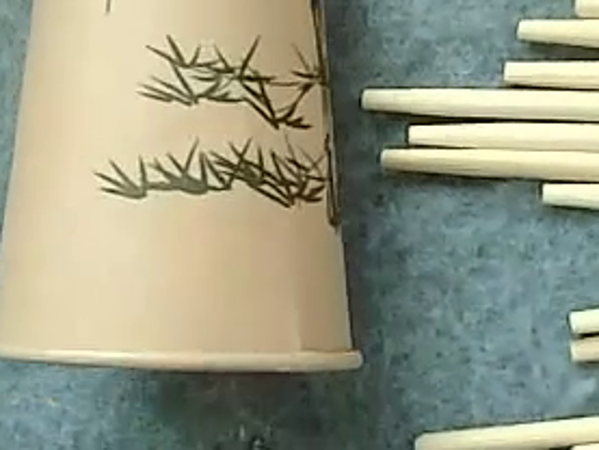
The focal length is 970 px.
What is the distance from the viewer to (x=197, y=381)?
0.751ft

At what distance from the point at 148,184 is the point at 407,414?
0.084m

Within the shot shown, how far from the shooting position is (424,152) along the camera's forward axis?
7.99 inches

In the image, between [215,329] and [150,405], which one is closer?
[215,329]

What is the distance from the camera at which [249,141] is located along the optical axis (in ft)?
0.548

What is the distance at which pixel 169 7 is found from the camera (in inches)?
6.64

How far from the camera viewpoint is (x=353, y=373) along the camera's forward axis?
0.215m

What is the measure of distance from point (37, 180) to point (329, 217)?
52 mm

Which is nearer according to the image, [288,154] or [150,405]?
[288,154]

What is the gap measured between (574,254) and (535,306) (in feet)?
0.042

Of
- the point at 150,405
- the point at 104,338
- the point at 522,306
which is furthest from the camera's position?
the point at 150,405

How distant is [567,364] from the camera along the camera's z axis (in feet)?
0.651

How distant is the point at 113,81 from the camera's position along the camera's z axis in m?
0.167

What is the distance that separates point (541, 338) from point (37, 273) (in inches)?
4.00

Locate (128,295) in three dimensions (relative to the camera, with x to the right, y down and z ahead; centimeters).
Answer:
(-2.8, 1.1, 15.8)

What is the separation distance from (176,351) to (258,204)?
2.9 cm

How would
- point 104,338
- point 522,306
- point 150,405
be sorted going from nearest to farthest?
point 104,338 < point 522,306 < point 150,405

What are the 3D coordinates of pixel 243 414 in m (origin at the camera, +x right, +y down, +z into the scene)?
(-0.013, 0.044, 0.225)

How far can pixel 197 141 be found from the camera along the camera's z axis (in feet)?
0.539

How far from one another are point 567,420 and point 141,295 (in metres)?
0.093

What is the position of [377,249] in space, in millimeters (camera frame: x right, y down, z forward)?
(17, 5, 212)

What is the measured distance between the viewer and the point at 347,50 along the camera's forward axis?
0.213m

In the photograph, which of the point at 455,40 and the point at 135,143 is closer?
the point at 135,143
